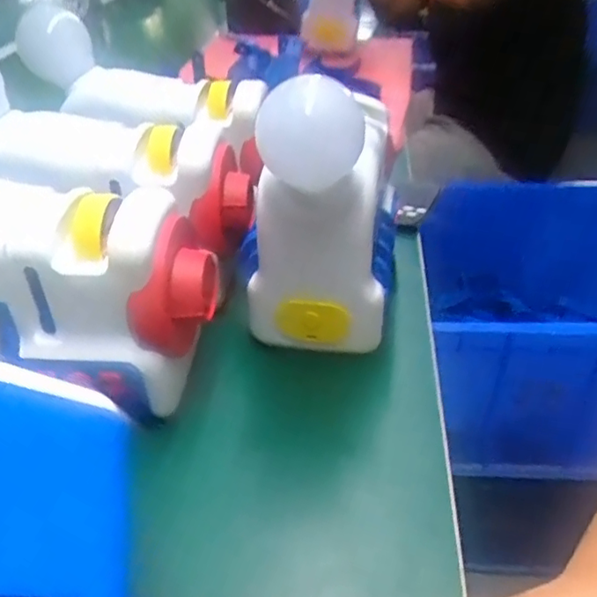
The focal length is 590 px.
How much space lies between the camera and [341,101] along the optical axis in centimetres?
31.9

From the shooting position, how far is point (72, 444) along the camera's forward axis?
205 mm

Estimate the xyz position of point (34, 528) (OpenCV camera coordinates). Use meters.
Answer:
(-0.081, 0.071, 0.181)

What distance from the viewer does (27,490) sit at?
7.31 inches

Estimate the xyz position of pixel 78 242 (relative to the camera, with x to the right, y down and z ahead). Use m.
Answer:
(-0.121, -0.031, 0.324)

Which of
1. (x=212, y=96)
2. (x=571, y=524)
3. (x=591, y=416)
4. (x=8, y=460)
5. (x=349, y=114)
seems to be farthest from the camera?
(x=571, y=524)

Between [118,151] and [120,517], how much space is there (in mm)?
290

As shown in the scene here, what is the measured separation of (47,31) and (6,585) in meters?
0.480

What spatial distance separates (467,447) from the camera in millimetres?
852

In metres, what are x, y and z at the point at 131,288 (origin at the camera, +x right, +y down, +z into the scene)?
(-0.092, -0.006, 0.324)

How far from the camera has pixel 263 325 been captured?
41.6 cm

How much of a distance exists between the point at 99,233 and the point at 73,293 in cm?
3.7

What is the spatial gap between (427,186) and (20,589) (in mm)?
876

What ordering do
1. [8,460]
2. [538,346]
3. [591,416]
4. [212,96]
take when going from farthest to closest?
[591,416] → [538,346] → [212,96] → [8,460]

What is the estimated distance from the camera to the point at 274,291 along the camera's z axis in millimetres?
395

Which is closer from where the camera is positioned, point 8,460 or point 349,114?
point 8,460

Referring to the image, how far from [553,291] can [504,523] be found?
443 mm

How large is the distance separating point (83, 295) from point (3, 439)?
152 millimetres

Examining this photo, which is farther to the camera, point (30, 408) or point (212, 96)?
point (212, 96)

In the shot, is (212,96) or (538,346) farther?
(538,346)

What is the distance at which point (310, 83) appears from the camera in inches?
12.53

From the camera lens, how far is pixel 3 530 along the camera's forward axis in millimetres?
174

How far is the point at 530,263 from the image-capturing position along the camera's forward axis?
1073 millimetres
